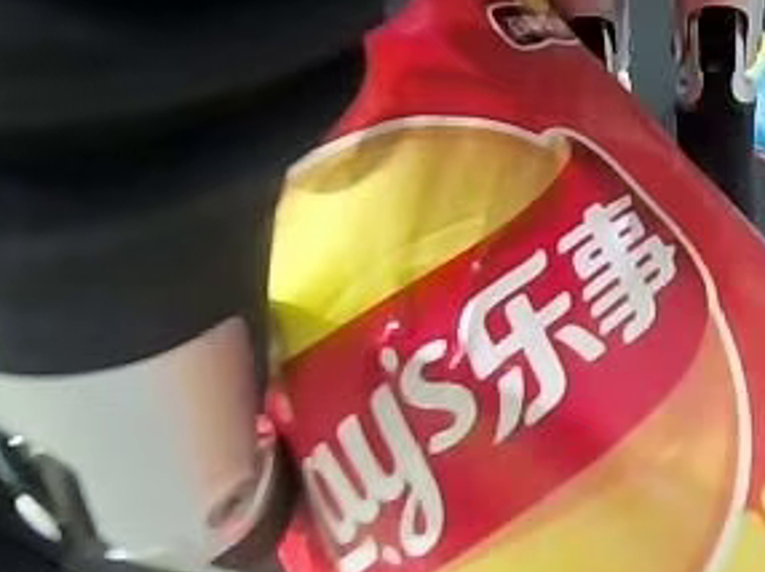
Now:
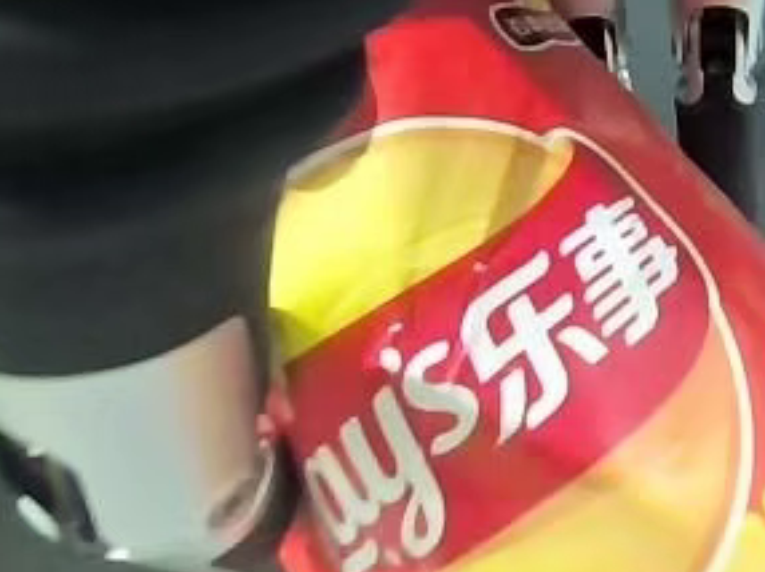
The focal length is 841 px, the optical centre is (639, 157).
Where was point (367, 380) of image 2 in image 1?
moved
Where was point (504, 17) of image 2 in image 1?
on the gripper
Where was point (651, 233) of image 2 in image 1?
moved
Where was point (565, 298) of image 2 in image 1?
moved
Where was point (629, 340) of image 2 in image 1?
moved
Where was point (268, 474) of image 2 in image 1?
on the gripper
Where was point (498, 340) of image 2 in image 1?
moved
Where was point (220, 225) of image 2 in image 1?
on the gripper
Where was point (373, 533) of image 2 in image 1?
moved
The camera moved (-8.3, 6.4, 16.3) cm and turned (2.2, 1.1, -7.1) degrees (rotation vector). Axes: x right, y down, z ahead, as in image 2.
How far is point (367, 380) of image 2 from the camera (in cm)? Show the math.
Match in image 1: it moved, so can't triangulate
Estimated depth ~ 9.5 cm
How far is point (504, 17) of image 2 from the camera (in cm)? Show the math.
Match in image 1: it moves with the camera, so can't triangulate
Estimated depth ~ 11.4 cm
